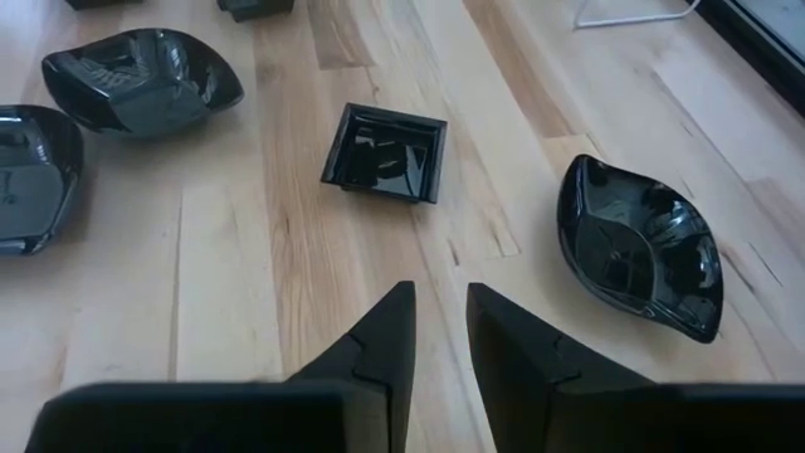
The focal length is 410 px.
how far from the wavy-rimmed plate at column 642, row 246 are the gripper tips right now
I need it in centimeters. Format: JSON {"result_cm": 15.5}
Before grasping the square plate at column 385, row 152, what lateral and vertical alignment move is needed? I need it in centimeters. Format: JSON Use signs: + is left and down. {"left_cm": 2.1, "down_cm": -1.2}
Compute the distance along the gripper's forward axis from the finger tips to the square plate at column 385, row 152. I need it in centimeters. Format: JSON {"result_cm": 14.5}
